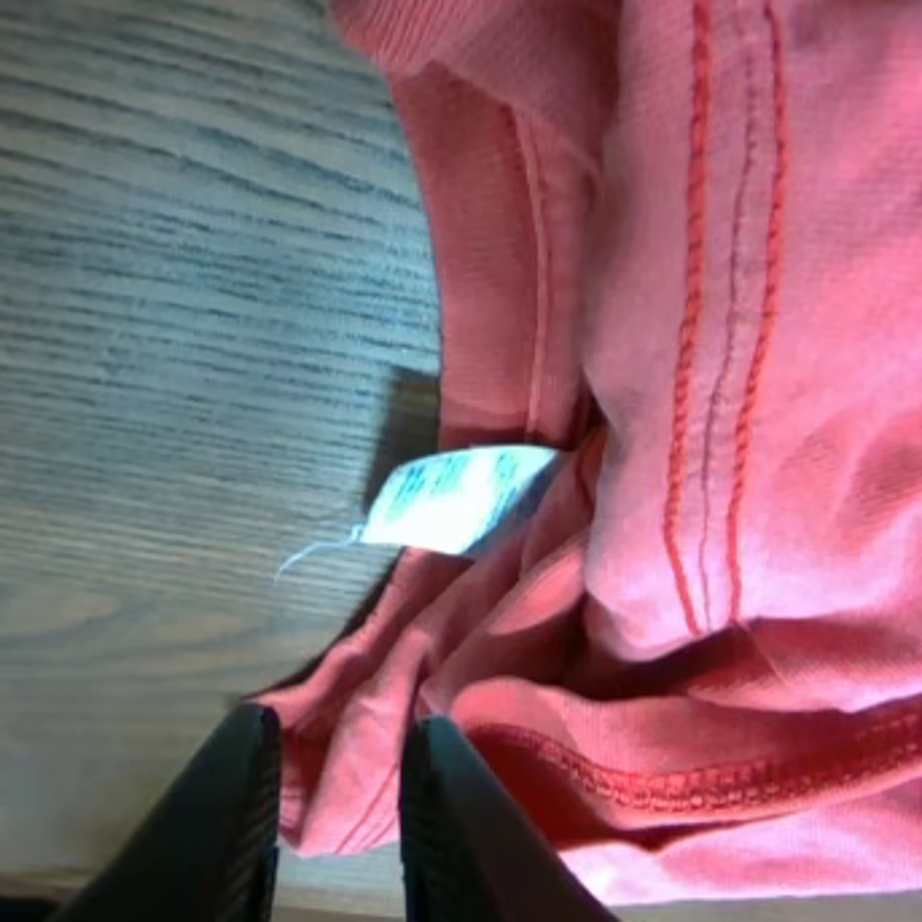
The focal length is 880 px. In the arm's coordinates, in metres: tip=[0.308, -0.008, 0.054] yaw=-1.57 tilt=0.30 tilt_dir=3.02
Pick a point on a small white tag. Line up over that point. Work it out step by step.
Small white tag: pixel (461, 493)
Where the gripper would land: (358, 380)
Offset right in the picture ~ 0.018 m
Offset up in the picture ~ -0.021 m
Picture right, in the arm's axes = (cos(yaw), sin(yaw)) = (cos(-1.57), sin(-1.57)) = (0.001, -1.000)
Picture up, in the arm's axes = (-sin(yaw), cos(yaw)) = (1.000, 0.001)
Move = offset right * picture right + offset up * picture up = 0.018 * (0.001, -1.000) + (-0.021) * (1.000, 0.001) = (-0.021, -0.018) m
New position = tip + move = (0.308, -0.008) + (-0.021, -0.018) = (0.287, -0.026) m
Distance to move = sqrt((-0.021)**2 + (-0.018)**2) = 0.028 m
Lined up before the move (within 0.02 m)? 0.028 >= 0.02, so no
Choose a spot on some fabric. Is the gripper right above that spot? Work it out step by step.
Fabric: pixel (813, 178)
Where the gripper would land: (358, 380)
Offset right in the picture ~ 0.047 m
Offset up in the picture ~ 0.049 m
Picture right, in the arm's axes = (cos(yaw), sin(yaw)) = (cos(-1.57), sin(-1.57)) = (0.001, -1.000)
Picture up, in the arm's axes = (-sin(yaw), cos(yaw)) = (1.000, 0.001)
Move = offset right * picture right + offset up * picture up = 0.047 * (0.001, -1.000) + 0.049 * (1.000, 0.001) = (0.049, -0.047) m
New position = tip + move = (0.308, -0.008) + (0.049, -0.047) = (0.357, -0.055) m
Distance to move = sqrt(0.049**2 + (-0.047)**2) = 0.068 m
Lined up (within 0.02 m)? 0.068 >= 0.02, so no
